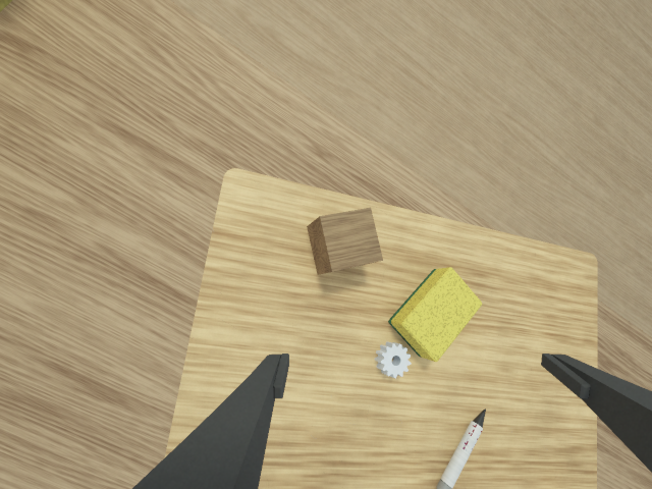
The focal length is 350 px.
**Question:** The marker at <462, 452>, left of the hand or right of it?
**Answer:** Right!

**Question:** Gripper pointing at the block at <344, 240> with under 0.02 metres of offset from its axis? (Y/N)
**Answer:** Y

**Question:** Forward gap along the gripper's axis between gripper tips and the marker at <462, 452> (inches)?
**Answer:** 10.0 inches ahead.

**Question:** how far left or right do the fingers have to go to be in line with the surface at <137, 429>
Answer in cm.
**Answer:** Approximately 20.6 centimetres left.

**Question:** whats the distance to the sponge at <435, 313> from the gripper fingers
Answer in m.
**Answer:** My estimate: 0.302 metres.

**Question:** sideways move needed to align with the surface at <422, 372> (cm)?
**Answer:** It's 8.8 centimetres right.

